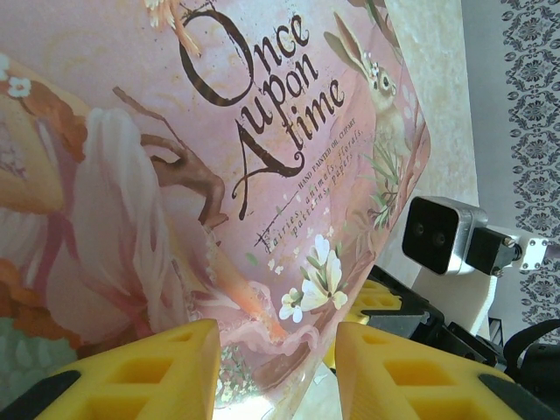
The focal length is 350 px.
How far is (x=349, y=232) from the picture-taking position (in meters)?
0.146

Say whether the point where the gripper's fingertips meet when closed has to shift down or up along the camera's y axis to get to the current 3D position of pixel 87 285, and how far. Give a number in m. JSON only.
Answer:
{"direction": "up", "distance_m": 0.018}

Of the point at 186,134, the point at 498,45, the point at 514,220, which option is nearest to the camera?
the point at 186,134

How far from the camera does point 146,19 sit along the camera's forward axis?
0.083 meters

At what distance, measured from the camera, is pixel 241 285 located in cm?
10.6

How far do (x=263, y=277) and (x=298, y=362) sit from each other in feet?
0.123

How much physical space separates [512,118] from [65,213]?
2.163ft

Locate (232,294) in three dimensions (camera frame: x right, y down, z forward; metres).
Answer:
(-0.013, 0.024, 0.103)

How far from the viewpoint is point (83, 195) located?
74mm

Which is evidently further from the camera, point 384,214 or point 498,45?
point 498,45

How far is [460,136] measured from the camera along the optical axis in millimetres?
498

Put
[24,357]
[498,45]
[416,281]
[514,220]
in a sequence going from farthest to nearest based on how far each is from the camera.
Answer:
[514,220]
[498,45]
[416,281]
[24,357]

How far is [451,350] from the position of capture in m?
0.191

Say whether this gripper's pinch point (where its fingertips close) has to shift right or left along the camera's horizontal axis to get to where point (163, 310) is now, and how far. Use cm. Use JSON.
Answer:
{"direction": "left", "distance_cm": 2.9}

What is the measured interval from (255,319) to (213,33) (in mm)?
87

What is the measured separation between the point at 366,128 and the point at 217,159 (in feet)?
0.274

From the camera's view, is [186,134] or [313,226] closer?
[186,134]

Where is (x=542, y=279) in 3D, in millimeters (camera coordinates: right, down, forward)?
(455, 113, 578)

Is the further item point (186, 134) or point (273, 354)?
point (273, 354)

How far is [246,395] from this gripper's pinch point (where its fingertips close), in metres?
0.028

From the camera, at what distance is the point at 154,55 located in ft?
0.278

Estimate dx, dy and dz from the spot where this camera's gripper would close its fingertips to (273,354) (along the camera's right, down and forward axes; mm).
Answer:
(-1, 13, 22)

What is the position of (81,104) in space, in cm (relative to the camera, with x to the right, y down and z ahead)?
(-4.1, -2.3, 7.3)

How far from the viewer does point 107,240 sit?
77mm

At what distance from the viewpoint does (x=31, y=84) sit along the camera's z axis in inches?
2.63

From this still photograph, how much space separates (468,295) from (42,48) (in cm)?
22.4

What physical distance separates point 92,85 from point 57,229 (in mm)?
32
